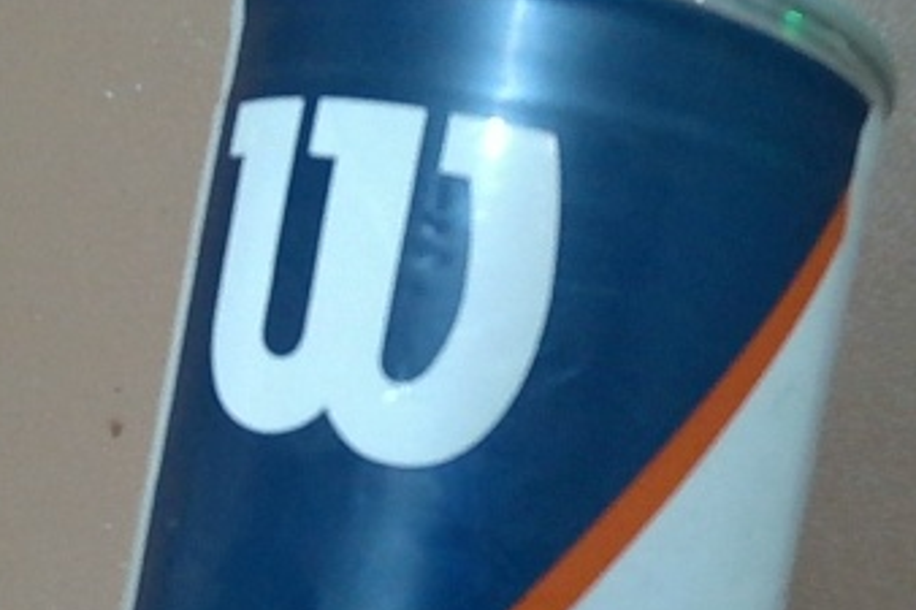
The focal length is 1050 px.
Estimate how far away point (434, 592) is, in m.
0.092
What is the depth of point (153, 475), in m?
0.106
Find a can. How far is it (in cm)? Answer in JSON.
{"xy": [478, 546], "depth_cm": 9.2}
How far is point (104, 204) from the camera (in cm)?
17.5
